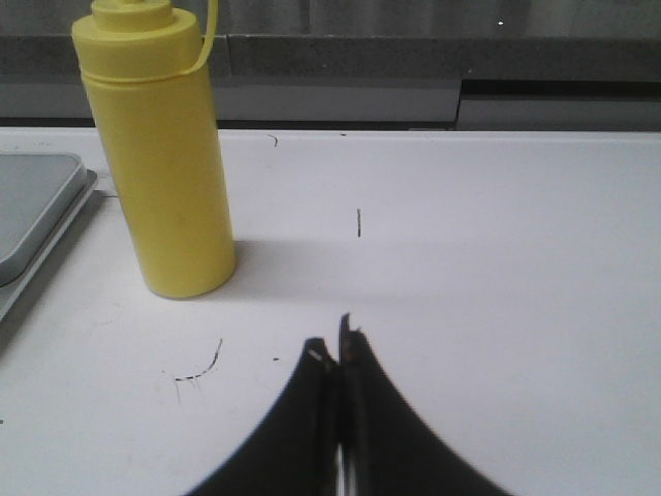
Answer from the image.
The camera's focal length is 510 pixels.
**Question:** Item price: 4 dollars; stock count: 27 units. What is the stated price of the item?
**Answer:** The stated price of the item is 4 dollars.

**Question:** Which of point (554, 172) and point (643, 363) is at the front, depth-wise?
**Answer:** point (643, 363)

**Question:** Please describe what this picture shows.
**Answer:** A yellow plastic squeeze bottle stands on a white surface with dark marks, beside part of a grey object at the left edge, while dark gripper tips are visible at the bottom.

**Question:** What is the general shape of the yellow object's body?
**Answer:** Roughly cylindrical

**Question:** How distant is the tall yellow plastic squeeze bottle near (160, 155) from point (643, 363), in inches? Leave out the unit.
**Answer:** 11.3

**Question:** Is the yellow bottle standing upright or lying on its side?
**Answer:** Standing upright

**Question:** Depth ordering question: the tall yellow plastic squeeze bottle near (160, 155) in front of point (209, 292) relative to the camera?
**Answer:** Yes.

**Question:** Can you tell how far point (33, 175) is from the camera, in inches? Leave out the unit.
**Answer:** 15.2

